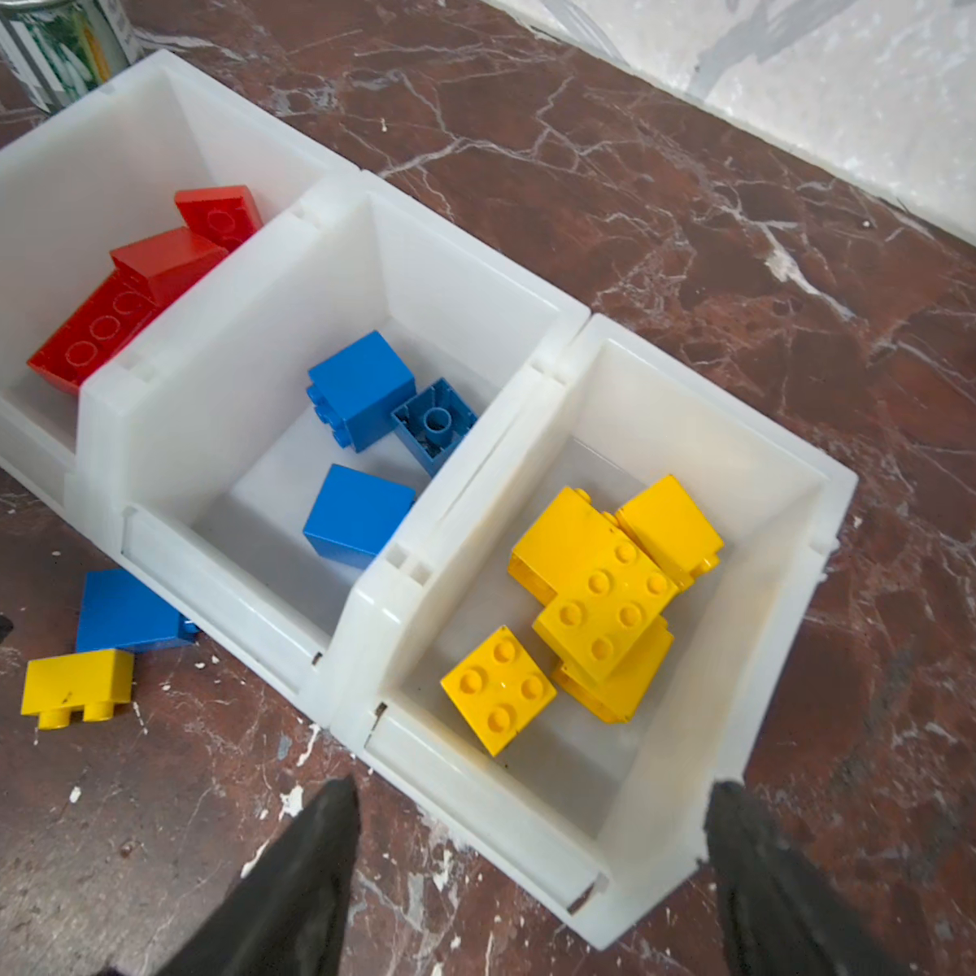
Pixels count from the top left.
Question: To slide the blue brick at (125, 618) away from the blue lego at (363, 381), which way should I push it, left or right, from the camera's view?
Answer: Left.

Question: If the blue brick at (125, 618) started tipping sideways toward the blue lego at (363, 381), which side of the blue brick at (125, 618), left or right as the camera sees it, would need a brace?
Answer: Right.

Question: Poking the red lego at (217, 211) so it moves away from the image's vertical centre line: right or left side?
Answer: Right.

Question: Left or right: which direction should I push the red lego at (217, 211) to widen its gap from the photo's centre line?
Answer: Left.

